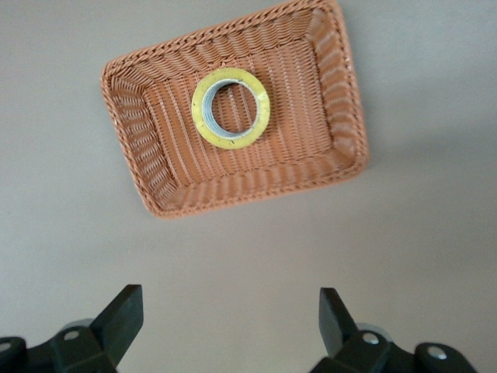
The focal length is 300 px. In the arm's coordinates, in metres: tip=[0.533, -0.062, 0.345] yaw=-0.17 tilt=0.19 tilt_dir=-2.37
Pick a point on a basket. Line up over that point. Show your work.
Basket: at (326, 116)
Spot straight below the gripper: (266, 181)
Error right in the image ≈ 0.091 m
Error up in the image ≈ 0.097 m
Image right, in the arm's axes = (cos(yaw), sin(yaw)) = (cos(-0.17), sin(-0.17)) = (0.986, -0.169)
Image up, in the arm's axes = (-sin(yaw), cos(yaw)) = (0.169, 0.986)
Move = error right × image right + error up × image up = 0.091 × (0.986, -0.169) + 0.097 × (0.169, 0.986) = (0.106, 0.080) m
Target = tip + move = (0.533, -0.062) + (0.106, 0.080) = (0.639, 0.018) m
Length of the move = √(0.106² + 0.080²) = 0.133 m
Lined up already (within 0.02 m)? 0.133 ≥ 0.02, so no
